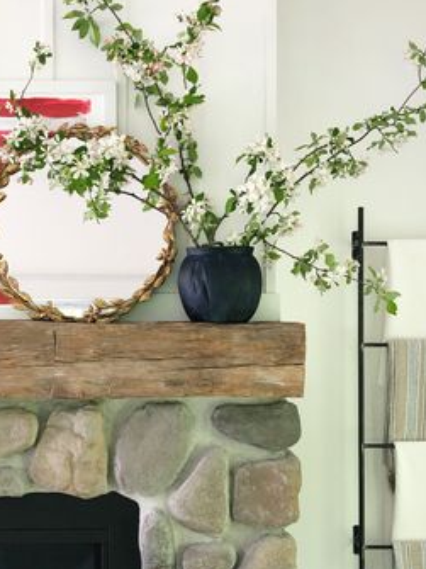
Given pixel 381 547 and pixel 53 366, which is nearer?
pixel 53 366

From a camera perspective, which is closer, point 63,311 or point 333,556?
point 63,311

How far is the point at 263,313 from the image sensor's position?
234 centimetres

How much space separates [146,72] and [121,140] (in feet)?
0.73

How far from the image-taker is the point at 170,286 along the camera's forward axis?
2.32m

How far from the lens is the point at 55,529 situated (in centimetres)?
234

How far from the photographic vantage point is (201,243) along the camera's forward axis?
7.60 feet

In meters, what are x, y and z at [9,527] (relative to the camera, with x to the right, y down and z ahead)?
(-0.49, 0.58, 2.33)

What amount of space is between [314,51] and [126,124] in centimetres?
73

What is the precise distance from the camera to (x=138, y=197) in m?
2.21

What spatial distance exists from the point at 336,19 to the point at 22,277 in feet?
3.90

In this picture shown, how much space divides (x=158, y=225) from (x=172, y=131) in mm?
216

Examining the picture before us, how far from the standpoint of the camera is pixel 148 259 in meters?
2.30

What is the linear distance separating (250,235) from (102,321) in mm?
396

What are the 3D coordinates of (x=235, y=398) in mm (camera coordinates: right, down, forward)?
(49, 254, 2214)

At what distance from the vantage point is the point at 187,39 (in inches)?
88.7

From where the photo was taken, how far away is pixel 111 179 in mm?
2138

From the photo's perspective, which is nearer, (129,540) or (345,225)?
(129,540)

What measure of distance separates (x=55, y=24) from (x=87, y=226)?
18.8 inches

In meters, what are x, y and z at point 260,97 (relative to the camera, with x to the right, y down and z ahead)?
(0.11, -0.44, 2.35)

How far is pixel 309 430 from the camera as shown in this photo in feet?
9.05
